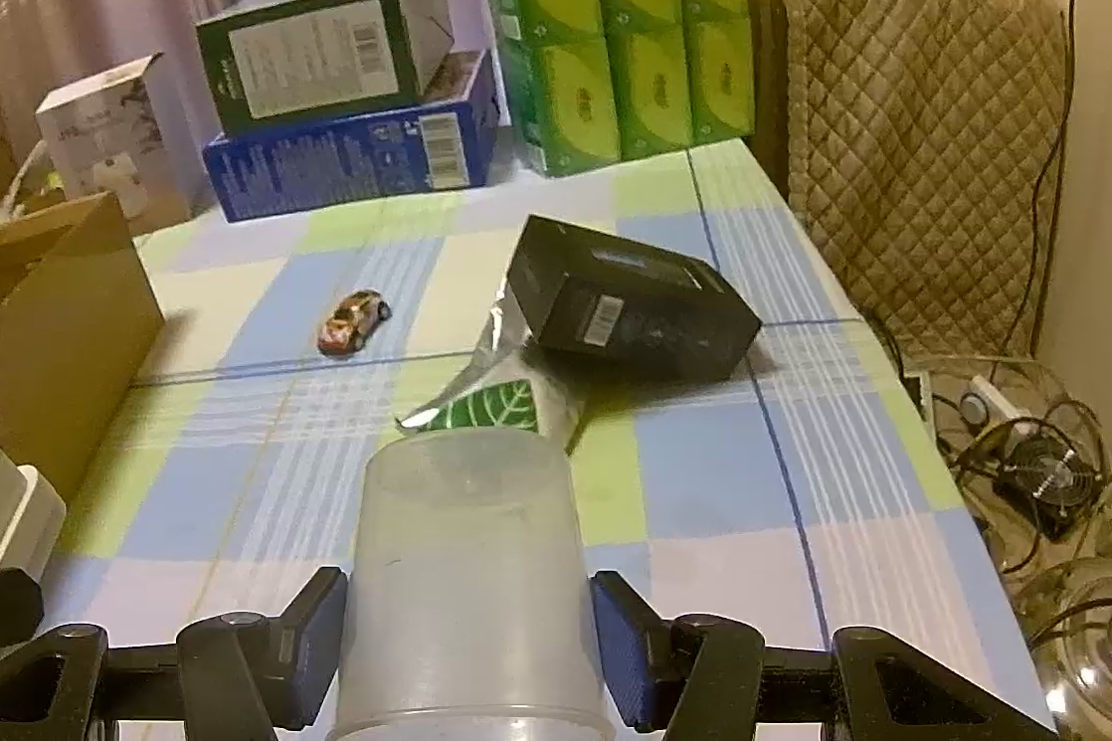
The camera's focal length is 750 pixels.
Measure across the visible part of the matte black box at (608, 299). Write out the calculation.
Actual span ≈ 14.8 cm
Edges: (509, 270), (752, 342)
Span in the image = √((752 - 509)² + (342 - 270)²) = 253 px
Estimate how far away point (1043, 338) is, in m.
0.81
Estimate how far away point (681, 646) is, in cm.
9.5
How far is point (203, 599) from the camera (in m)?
0.36
